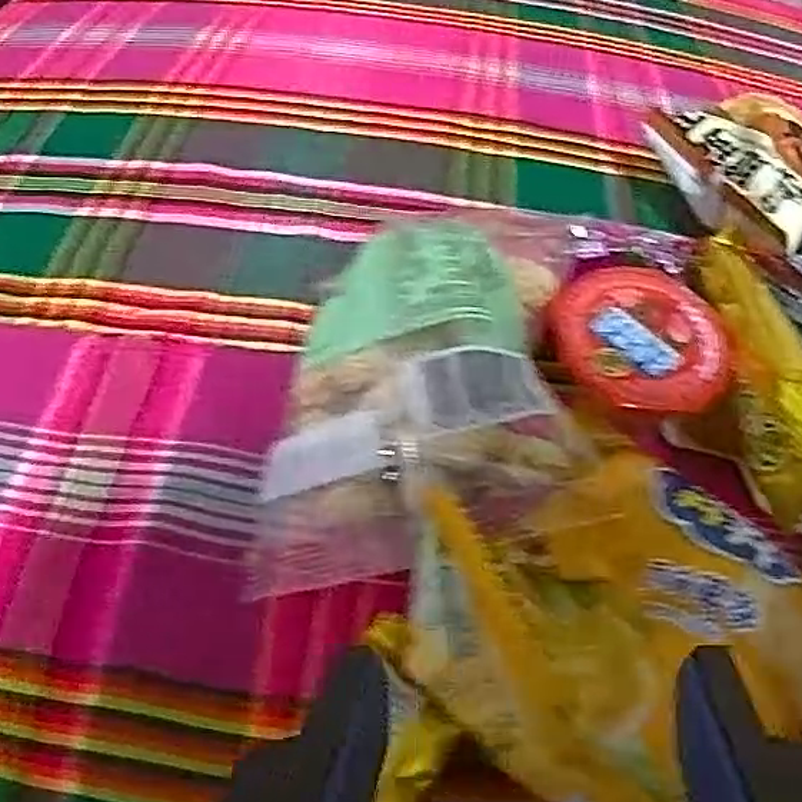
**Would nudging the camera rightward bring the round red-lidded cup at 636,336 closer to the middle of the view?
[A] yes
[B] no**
A

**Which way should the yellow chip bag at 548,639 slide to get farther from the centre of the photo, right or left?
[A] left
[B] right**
B

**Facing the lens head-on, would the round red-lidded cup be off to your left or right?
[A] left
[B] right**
A

